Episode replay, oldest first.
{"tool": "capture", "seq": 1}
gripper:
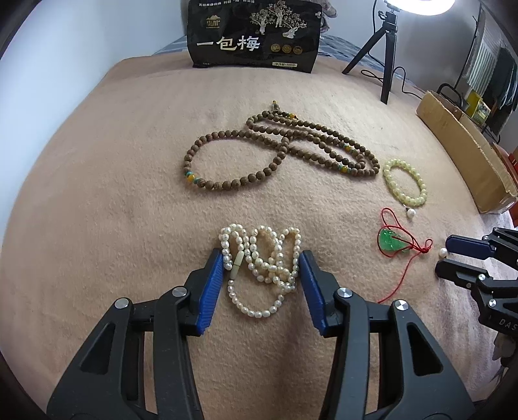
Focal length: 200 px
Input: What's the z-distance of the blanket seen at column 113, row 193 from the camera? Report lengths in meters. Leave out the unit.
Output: 0.134
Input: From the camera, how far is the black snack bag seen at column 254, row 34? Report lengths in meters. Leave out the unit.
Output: 0.255
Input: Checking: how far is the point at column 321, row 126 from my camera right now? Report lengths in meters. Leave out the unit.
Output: 0.190
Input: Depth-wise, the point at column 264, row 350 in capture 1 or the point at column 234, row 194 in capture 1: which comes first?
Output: point at column 264, row 350 in capture 1
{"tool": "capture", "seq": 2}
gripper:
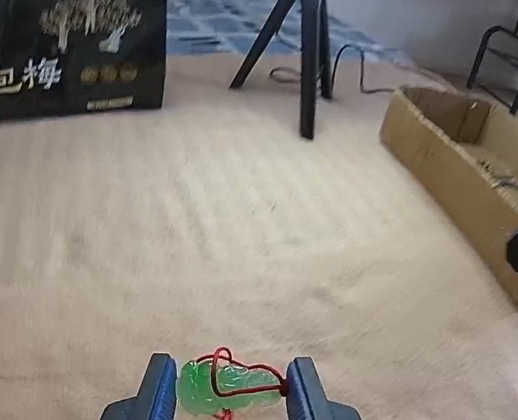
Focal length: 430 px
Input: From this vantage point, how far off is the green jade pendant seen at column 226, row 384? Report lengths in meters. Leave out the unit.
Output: 0.112
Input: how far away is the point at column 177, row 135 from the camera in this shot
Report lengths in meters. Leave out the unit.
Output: 0.395
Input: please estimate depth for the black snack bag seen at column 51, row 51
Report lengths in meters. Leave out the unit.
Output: 0.364
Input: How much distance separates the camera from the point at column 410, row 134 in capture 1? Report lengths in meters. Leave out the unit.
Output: 0.227
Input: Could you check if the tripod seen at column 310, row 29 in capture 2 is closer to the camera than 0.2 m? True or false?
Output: false
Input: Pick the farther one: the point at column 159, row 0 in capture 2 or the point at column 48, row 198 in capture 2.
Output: point at column 159, row 0 in capture 2
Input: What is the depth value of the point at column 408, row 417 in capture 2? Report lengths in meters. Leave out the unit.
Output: 0.204
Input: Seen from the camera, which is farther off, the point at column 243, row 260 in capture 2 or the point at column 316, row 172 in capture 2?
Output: point at column 316, row 172 in capture 2
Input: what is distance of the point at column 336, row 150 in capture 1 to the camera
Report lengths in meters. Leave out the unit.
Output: 0.179
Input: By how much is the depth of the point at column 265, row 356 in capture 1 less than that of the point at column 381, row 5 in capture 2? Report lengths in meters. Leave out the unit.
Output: 1.706
